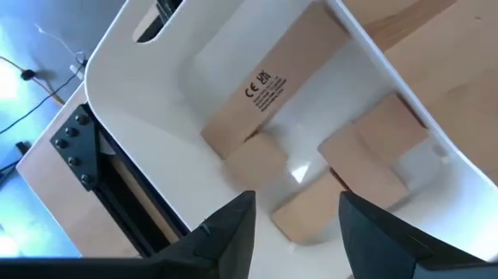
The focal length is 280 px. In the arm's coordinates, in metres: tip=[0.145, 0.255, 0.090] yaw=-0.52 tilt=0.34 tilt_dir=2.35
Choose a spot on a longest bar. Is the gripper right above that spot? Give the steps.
Longest bar: at (274, 81)
Spot straight below the gripper: (332, 154)
Gap right in the image ≈ -0.041 m
Gap up in the image ≈ 0.048 m
Image right, in the arm's axes = (cos(yaw), sin(yaw)) = (cos(-0.52), sin(-0.52)) = (0.868, -0.497)
Image up, in the arm's axes = (-sin(yaw), cos(yaw)) = (0.497, 0.868)
Move = gap right * image right + gap up * image up = -0.041 * (0.868, -0.497) + 0.048 * (0.497, 0.868) = (-0.012, 0.062) m
New position = tip + move = (0.145, 0.255) + (-0.012, 0.062) = (0.133, 0.317) m
Distance to move = sqrt((-0.012)^2 + 0.062^2) = 0.063 m
Lined up (within 0.02 m)? 0.063 >= 0.02, so no
